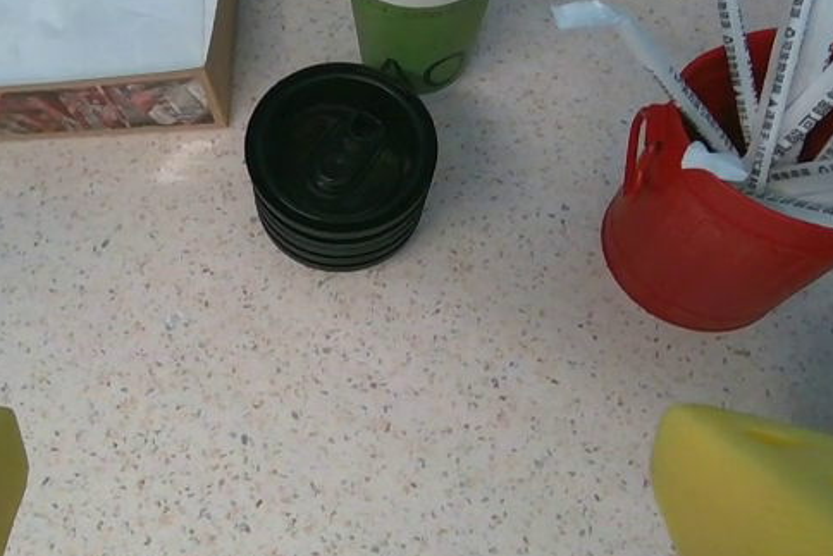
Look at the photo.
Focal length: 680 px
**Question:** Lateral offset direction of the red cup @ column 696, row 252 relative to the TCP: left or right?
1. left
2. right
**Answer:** 2. right

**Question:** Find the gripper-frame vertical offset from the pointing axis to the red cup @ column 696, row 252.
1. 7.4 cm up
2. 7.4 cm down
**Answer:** 2. 7.4 cm down

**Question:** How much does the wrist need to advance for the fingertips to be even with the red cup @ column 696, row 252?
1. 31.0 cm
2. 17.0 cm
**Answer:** 2. 17.0 cm

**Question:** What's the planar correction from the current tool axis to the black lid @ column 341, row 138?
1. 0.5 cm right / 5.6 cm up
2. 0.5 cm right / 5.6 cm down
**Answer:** 2. 0.5 cm right / 5.6 cm down

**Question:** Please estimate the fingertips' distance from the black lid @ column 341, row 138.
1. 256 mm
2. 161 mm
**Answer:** 1. 256 mm

